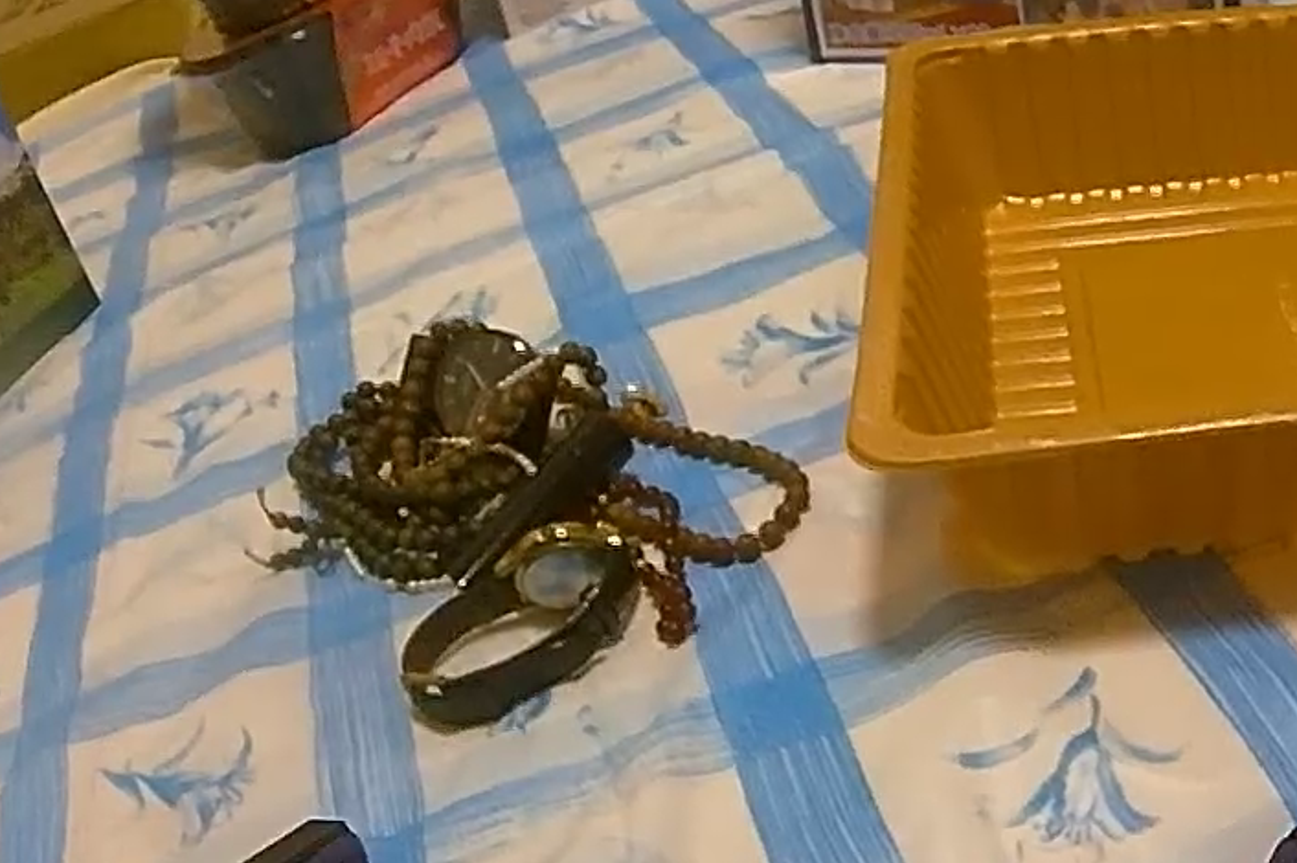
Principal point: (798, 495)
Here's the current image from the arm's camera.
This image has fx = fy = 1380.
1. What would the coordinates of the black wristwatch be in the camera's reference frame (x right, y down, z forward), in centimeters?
(-7.4, 2.0, 40.4)
